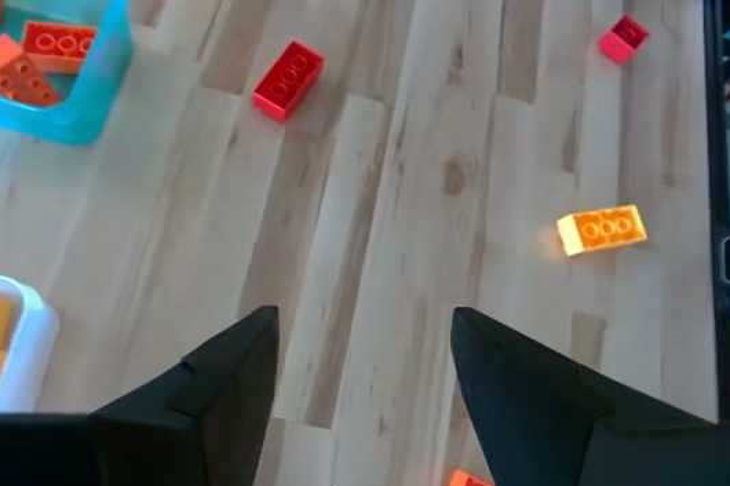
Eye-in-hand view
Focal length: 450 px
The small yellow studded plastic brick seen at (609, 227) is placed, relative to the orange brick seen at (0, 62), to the right in this shot.
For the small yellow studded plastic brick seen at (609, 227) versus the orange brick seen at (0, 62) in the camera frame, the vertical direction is down.
